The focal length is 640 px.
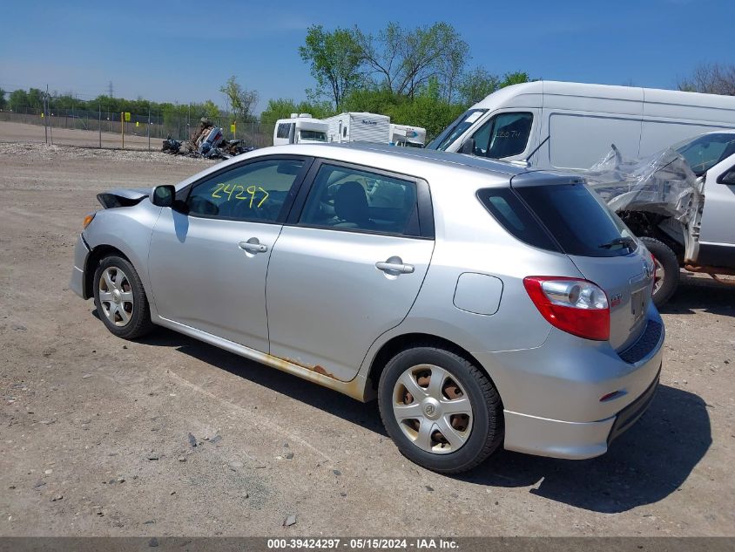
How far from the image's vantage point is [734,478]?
3.81m

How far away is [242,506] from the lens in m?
3.21

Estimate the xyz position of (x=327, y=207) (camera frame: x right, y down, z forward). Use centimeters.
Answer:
(-26, -43, 408)

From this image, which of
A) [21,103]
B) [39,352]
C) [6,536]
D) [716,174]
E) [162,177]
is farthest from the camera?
[21,103]

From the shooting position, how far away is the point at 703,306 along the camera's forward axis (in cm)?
792

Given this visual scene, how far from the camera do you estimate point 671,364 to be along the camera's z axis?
5654 millimetres

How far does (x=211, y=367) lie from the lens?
490cm

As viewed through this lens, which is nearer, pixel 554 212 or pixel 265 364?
pixel 554 212

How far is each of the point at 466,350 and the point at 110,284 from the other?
10.5 ft

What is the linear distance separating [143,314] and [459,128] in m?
6.29

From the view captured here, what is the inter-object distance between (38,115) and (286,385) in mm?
47490

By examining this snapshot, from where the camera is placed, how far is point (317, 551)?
2.92 meters

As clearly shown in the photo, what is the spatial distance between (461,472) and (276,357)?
4.60ft

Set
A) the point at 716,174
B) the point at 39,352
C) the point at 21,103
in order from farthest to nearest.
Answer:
the point at 21,103
the point at 716,174
the point at 39,352

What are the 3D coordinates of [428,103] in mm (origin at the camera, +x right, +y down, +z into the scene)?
(4439, -12641, 47096)

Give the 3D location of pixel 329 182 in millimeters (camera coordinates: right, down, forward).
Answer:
(-243, -597, 4117)

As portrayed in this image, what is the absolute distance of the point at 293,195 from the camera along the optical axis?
13.8ft

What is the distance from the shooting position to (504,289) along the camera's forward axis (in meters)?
3.25

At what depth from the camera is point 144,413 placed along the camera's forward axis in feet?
13.4

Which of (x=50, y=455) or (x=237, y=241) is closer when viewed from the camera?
(x=50, y=455)

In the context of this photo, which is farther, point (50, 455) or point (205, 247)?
point (205, 247)

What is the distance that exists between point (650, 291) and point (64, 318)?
4.77 meters

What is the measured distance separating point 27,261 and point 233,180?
4.33 metres
